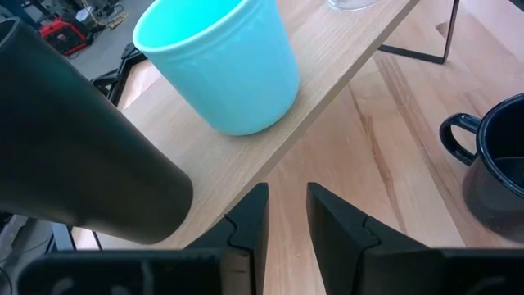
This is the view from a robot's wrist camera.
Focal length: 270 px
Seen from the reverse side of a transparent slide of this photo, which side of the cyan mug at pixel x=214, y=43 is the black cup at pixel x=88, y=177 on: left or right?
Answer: Right.
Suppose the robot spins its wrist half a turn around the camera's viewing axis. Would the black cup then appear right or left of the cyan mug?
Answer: Right.
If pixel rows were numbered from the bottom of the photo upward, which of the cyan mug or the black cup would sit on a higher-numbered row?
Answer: The cyan mug.
